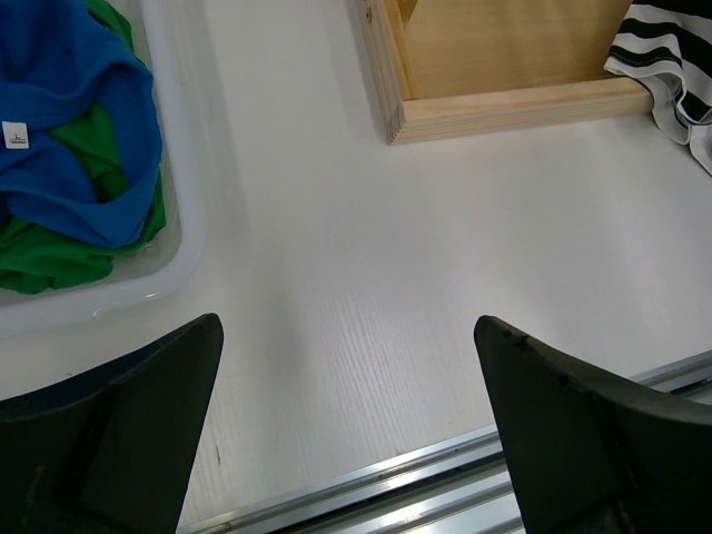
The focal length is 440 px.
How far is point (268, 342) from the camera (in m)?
0.341
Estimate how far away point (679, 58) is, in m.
0.375
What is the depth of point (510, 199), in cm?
39.8
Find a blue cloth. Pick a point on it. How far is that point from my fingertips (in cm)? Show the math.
Where the fingertips would meet: pixel (352, 327), depth ≈ 14.9 cm
Blue cloth: pixel (65, 63), depth ≈ 28.2 cm
Forward = object depth - fingertip depth = 28.2 - 14.9 = 13.3 cm
Right of the fingertips ≈ -19.1 cm
Down from the fingertips ≈ -15.6 cm
Distance = √(forward² + right² + down²) = √(13.3² + (-19.1)² + (-15.6)²) = 28.0 cm
